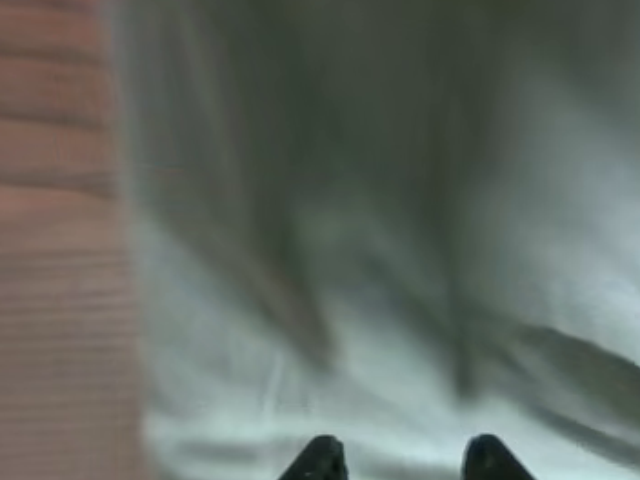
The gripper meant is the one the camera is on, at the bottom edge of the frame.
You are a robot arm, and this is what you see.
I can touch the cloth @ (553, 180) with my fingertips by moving one inch right, one inch up and three inches forward.
